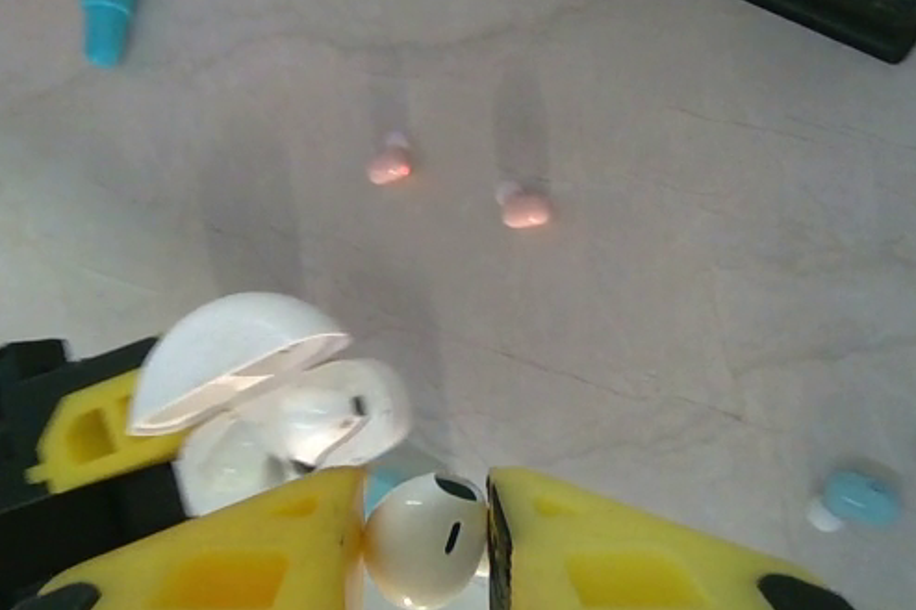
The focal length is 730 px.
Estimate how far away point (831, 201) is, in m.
0.27
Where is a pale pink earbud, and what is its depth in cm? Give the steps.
Pixel: (523, 208)
Endpoints: (501, 205), (549, 205)
Span in the image = 549 - 501 = 48 px
Physical span ~ 2.1 cm
Depth = focal length * physical span / span in the image = 730 * 2.1 / 48 = 31.9 cm
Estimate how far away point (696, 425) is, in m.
0.29
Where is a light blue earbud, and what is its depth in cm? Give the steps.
Pixel: (853, 495)
Endpoints: (852, 472), (855, 522)
Span in the image = sqrt((855 - 852)**2 + (522 - 472)**2) = 50 px
Physical span ~ 1.6 cm
Depth = focal length * physical span / span in the image = 730 * 1.6 / 50 = 23.4 cm
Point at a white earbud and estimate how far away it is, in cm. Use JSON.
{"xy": [429, 529], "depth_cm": 8.9}
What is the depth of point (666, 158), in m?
0.30
